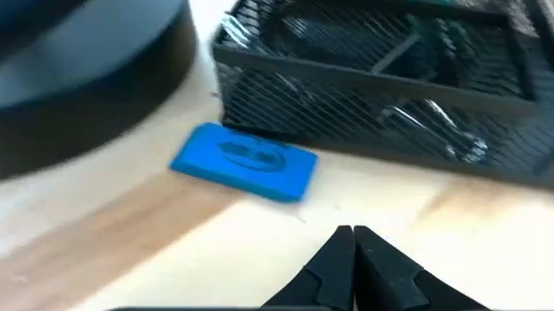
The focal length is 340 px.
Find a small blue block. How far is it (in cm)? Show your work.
Position in the image: (235, 158)
Endpoints: (185, 144), (310, 181)
Apparent span = √((310 − 185)² + (181 − 144)²) = 130 px
Actual span ≈ 4.7 cm
Distance = focal length × actual span ÷ apparent span = 340 × 4.7 ÷ 130 = 12.3 cm
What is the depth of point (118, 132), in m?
0.13
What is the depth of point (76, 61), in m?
0.12
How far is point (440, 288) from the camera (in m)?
0.07
